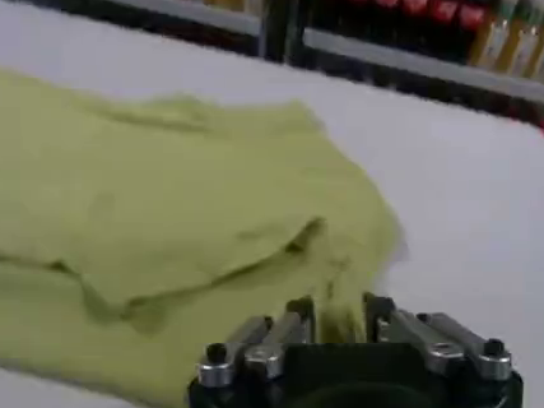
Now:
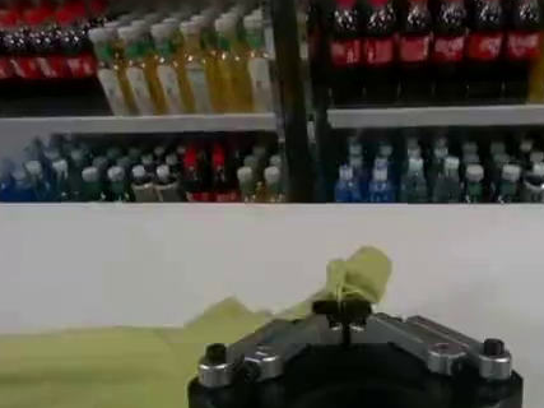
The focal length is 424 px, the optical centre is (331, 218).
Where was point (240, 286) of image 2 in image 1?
[236, 94]
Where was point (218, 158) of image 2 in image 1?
hidden
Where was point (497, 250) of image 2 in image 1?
[411, 118]
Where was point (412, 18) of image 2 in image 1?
out of view
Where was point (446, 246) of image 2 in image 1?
[379, 109]
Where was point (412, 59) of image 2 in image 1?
[383, 3]
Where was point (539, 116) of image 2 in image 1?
[470, 78]
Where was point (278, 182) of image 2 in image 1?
hidden
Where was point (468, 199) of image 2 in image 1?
hidden
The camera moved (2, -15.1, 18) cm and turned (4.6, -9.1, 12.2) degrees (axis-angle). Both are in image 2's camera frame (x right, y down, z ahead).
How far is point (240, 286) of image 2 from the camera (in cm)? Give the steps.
Same point in image 1: (236, 94)
Lens distortion: small
Without the rotation = (236, 94) rotated by (-4.6, 9.1, -12.2) degrees = (286, 147)
Shift in y = 147 − 286 = -139 px
Pixels from centre = 147 − 218 = -71 px
Depth = (focal length × move down − pixels from centre × move ahead) ÷ shift = (424 × (-15.1) − (-71) × 18) ÷ (-139) = (-6402.4 − (-1278)) ÷ (-139) = -5124.4 ÷ (-139) = 36.9 cm
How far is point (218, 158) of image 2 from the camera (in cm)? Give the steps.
Same point in image 1: hidden, so can't triangulate
Estimated depth ≈ 104.7 cm
